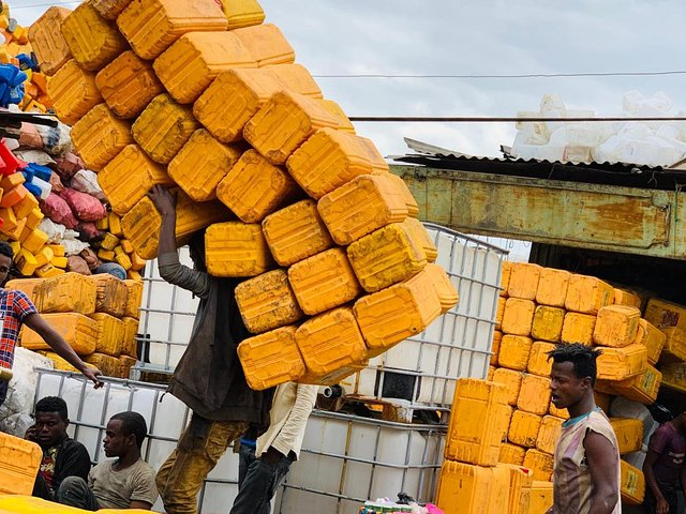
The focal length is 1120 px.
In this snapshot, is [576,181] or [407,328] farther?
[576,181]

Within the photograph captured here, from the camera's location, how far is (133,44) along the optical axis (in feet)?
19.7

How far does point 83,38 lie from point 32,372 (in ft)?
9.08

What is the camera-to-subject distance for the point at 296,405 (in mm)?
6720

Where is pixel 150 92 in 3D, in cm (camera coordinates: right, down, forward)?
(-105, -90, 614)

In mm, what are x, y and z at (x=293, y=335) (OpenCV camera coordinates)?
(-256, 405, 5763)

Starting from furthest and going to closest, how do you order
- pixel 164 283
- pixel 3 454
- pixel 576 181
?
pixel 576 181
pixel 164 283
pixel 3 454

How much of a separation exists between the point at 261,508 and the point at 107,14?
9.61ft

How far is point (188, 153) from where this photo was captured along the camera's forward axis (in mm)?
5999

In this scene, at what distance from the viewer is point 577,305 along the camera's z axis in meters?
10.5

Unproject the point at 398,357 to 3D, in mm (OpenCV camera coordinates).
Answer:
(391, 710, 7936)

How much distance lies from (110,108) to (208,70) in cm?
72

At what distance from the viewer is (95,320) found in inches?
363

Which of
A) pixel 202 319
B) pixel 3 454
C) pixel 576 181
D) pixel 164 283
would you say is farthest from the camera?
pixel 576 181

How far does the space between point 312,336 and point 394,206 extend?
2.58 ft

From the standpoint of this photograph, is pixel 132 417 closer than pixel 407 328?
No

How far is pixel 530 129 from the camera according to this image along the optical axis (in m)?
13.7

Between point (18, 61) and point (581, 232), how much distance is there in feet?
25.7

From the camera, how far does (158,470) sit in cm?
693

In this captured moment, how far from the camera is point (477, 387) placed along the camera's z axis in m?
8.13

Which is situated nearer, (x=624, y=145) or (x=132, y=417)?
(x=132, y=417)

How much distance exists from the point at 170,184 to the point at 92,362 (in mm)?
3207

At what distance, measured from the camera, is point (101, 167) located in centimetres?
632
